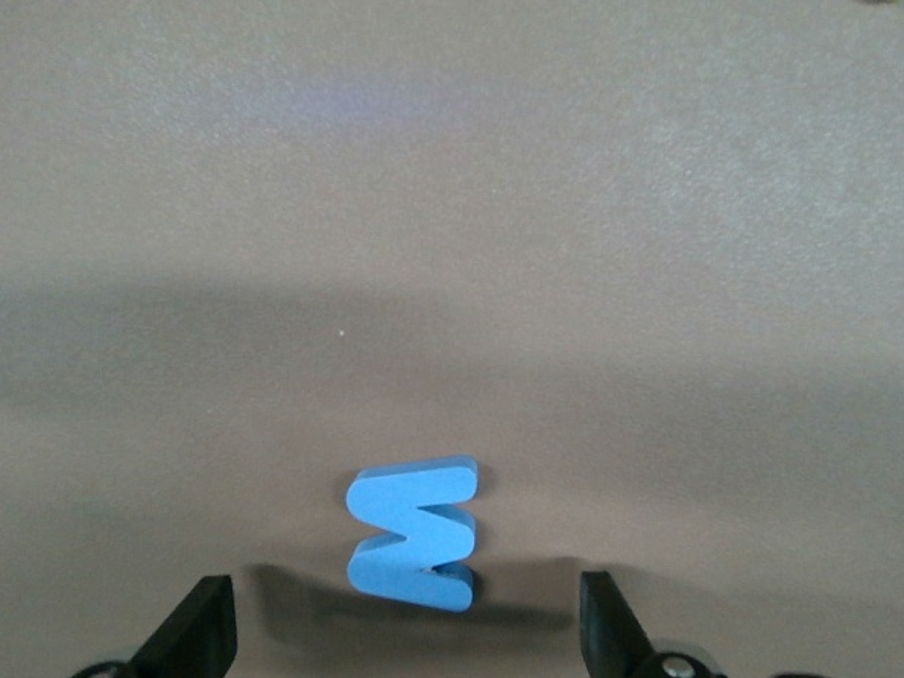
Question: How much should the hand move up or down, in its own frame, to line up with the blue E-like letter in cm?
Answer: Target offset 3.0 centimetres up.

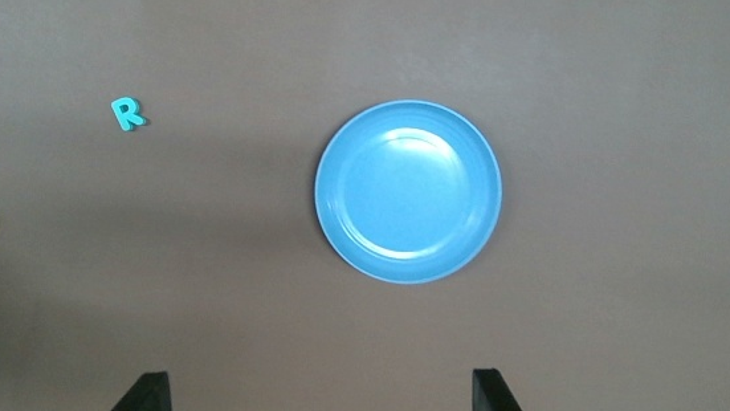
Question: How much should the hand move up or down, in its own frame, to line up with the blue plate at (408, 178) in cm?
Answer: Target offset 2.7 centimetres up.

